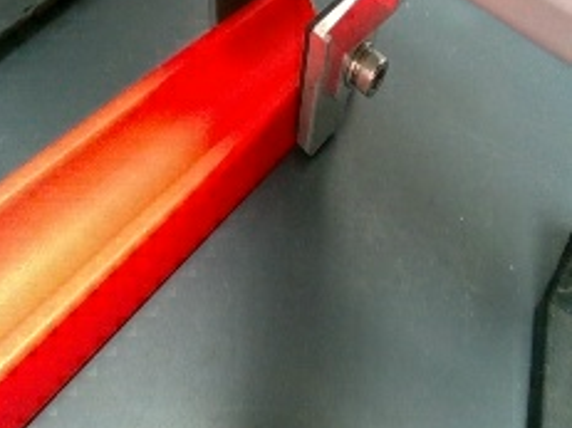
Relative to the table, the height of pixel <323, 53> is 0.033 meters.
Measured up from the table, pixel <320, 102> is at 0.016 meters.
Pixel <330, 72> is 0.025 meters above the table.
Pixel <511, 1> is 0.076 meters above the table.
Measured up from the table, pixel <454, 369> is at 0.000 meters.
